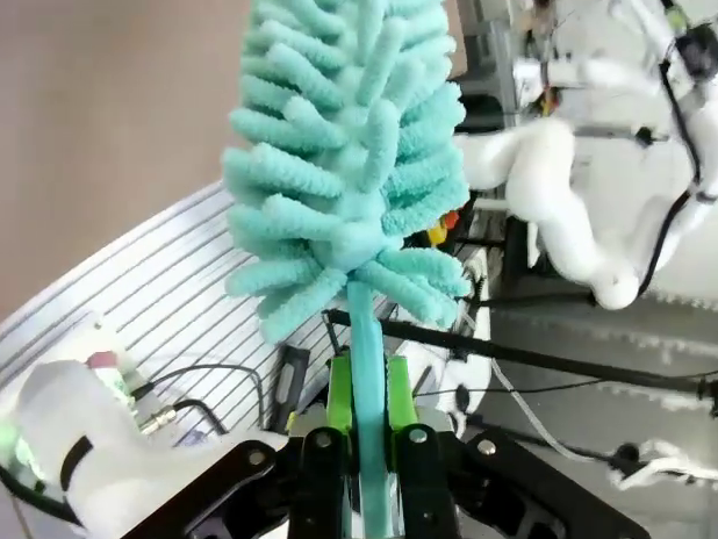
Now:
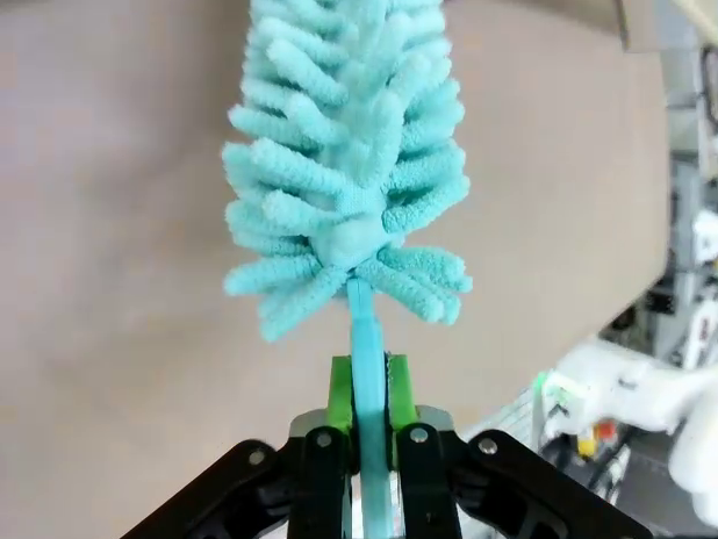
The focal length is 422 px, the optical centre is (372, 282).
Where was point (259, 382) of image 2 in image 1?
[136, 65]
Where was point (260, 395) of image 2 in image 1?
[137, 74]
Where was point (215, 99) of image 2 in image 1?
out of view
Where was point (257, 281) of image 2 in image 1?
moved
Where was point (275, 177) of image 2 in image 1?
moved
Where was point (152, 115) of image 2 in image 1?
out of view
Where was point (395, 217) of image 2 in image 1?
moved
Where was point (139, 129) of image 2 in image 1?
out of view
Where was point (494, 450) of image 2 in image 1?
on the gripper
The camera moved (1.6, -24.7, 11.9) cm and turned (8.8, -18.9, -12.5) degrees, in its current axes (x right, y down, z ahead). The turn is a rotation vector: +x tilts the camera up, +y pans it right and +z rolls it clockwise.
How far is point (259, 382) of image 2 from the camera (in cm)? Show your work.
In image 1: (136, 65)
Lens distortion: too large to triangulate
Depth ≈ 27.2 cm
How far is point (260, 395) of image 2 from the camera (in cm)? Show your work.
In image 1: (137, 74)
Lens distortion: too large to triangulate
Depth ≈ 27.4 cm
